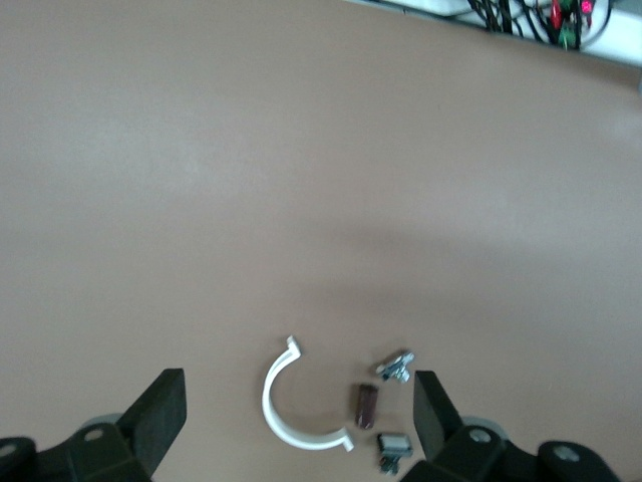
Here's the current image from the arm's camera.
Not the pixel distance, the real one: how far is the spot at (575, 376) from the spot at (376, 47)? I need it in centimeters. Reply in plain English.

Straight-line distance, the spot at (575, 376) to the spot at (376, 47): 60.8 cm.

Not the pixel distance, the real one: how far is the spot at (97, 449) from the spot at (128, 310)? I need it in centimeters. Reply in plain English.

Straight-line distance, the spot at (97, 449) to the spot at (128, 310): 51.4 cm.

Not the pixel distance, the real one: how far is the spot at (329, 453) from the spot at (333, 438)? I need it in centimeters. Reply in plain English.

Straight-line distance, the spot at (329, 453) to the spot at (333, 438): 3.6 cm.

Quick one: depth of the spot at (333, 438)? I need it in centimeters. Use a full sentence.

The camera is separated from the spot at (333, 438) by 60.0 cm.

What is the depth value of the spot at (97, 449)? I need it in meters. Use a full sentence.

The estimated depth of the spot at (97, 449) from the camera is 0.101 m.

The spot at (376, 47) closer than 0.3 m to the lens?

No

